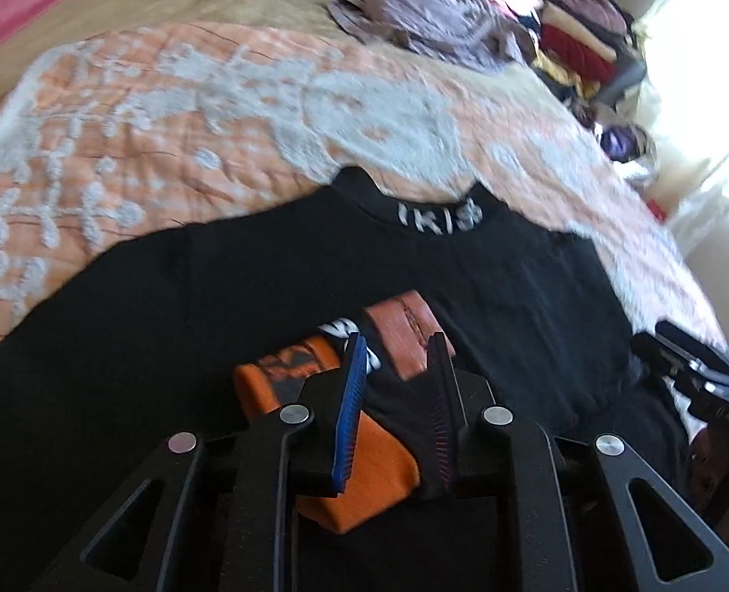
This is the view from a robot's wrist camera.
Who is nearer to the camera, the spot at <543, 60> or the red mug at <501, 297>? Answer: I can't tell, because I don't see any red mug.
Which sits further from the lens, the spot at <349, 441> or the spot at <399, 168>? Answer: The spot at <399, 168>
